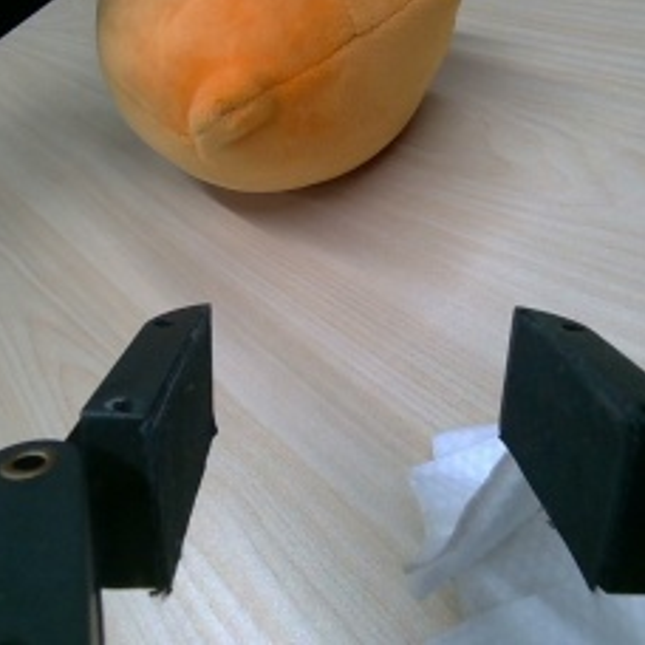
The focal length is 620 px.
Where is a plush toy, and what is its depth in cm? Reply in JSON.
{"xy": [272, 60], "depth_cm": 18.6}
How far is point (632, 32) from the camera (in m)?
0.24
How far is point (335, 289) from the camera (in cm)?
21.7
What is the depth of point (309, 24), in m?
0.18
